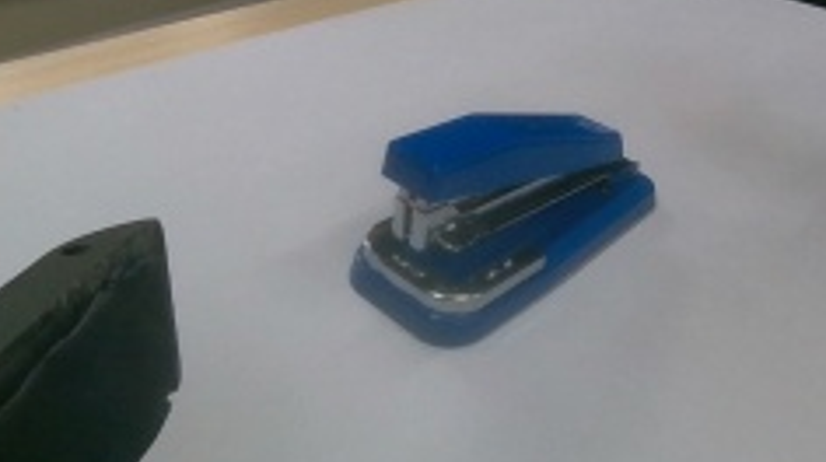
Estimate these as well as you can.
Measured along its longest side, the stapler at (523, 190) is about 109mm.
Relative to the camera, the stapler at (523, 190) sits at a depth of 279mm.
